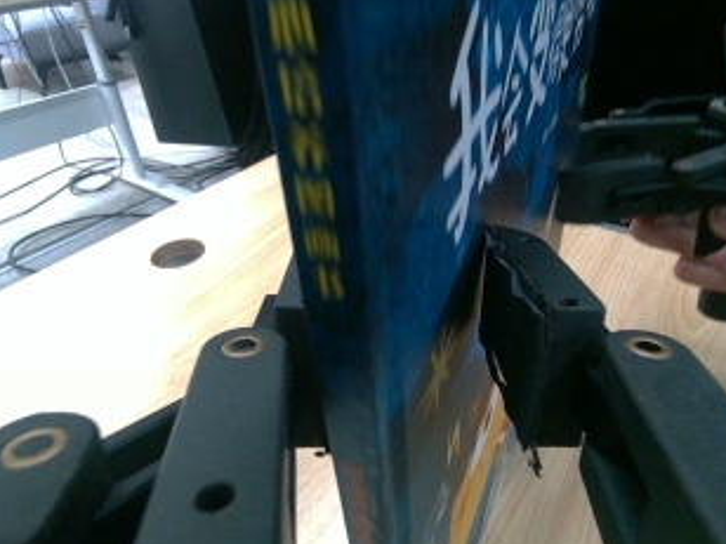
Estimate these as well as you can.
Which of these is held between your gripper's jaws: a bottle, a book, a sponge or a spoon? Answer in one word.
Book
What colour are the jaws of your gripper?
The jaws of your gripper are black.
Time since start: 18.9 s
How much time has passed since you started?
18.9 seconds
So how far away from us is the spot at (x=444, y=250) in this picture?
Measured from the camera, the spot at (x=444, y=250) is 82 mm away.
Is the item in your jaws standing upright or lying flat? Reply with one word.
Upright
